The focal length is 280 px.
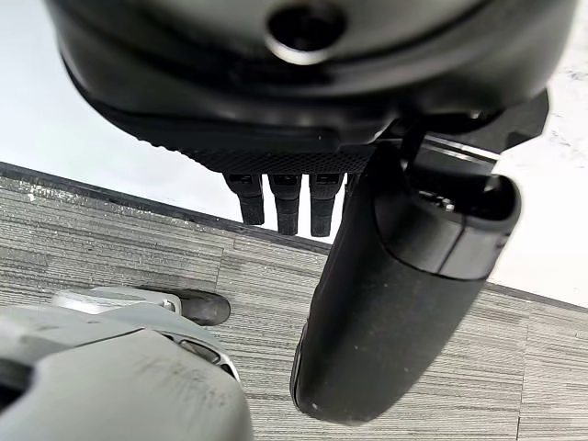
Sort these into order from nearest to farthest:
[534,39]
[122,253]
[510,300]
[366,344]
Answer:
[534,39], [366,344], [122,253], [510,300]

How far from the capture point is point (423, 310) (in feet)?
0.201

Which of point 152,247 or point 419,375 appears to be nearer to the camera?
point 419,375

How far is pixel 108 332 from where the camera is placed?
0.379 ft

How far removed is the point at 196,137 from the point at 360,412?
0.280 feet

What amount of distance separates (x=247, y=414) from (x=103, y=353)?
7.4 centimetres

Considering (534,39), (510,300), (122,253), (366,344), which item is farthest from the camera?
(510,300)

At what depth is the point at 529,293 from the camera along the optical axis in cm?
77.8

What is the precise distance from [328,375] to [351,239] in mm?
40

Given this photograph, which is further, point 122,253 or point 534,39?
point 122,253

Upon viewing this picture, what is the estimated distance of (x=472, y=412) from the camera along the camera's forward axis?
0.692 m

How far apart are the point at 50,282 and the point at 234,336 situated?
0.311 meters

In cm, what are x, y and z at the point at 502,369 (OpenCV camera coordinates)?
(51.5, 36.4, 72.8)

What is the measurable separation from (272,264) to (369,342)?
0.504 meters

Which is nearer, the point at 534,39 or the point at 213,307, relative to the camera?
the point at 534,39

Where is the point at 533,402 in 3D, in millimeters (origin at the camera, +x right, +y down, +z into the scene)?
(630, 476, 761)

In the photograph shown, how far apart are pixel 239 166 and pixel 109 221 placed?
1.666 feet

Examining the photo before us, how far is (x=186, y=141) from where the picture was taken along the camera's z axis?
2.41 inches

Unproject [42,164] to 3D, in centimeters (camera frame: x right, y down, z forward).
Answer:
(-41.5, -10.5, 43.5)

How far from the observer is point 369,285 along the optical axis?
0.202ft

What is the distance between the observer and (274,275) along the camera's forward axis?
56.3 cm

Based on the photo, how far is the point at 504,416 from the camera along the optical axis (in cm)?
72.5

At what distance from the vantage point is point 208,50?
1.72 inches
